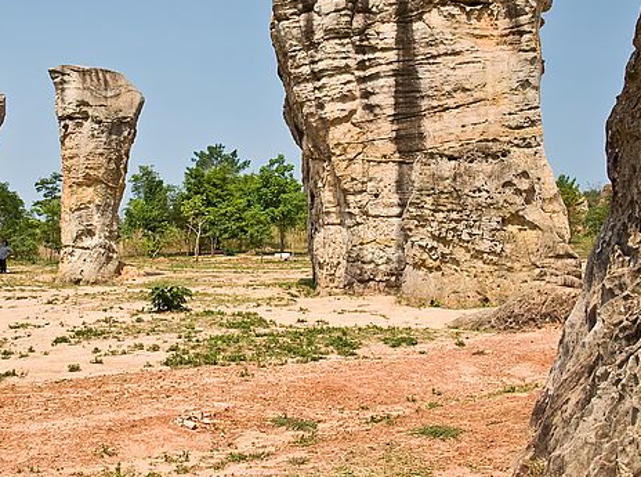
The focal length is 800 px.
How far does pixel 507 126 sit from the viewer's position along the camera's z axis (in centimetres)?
1763

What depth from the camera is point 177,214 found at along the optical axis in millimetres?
49009

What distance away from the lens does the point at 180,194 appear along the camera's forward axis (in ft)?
166

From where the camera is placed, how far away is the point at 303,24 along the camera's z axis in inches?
826

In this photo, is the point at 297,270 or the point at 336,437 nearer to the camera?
the point at 336,437

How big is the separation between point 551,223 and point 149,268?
1902 centimetres

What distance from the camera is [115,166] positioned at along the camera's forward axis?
2558 cm

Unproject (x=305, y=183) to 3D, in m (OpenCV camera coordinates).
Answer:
(-0.47, -1.70, 24.30)

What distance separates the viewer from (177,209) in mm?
49367

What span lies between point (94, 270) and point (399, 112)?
11555mm

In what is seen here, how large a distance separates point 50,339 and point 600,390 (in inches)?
393

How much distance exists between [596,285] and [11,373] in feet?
23.3

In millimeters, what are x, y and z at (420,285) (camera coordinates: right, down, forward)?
(2234, 1048, 18359)

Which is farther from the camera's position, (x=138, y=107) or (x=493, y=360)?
(x=138, y=107)

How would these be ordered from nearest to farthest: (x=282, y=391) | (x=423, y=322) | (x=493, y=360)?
(x=282, y=391) → (x=493, y=360) → (x=423, y=322)

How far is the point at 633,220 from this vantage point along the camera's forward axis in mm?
5117

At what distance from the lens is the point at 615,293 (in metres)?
5.03

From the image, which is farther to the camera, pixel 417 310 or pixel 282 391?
pixel 417 310

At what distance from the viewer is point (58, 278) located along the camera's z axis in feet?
82.0

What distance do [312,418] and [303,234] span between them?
43283 mm

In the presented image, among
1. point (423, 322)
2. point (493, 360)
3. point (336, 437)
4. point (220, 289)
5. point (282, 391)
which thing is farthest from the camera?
point (220, 289)

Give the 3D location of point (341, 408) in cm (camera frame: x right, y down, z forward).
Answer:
(19, 162, 775)

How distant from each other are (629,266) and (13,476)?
4346 mm
